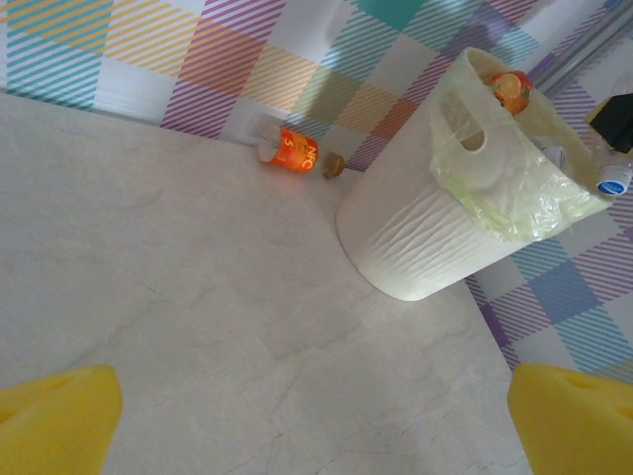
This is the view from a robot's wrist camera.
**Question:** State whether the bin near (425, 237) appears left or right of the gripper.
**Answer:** Right.

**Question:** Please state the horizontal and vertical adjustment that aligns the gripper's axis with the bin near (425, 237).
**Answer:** Right: 15.1cm, down: 15.0cm.

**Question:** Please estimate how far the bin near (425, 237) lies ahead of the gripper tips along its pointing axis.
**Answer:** 38.9cm.

